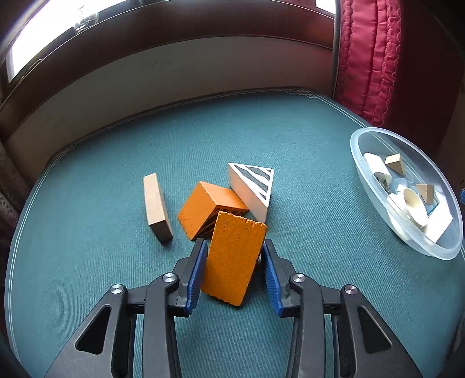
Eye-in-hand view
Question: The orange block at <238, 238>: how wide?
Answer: 2.8 centimeters

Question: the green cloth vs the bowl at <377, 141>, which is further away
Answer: The bowl

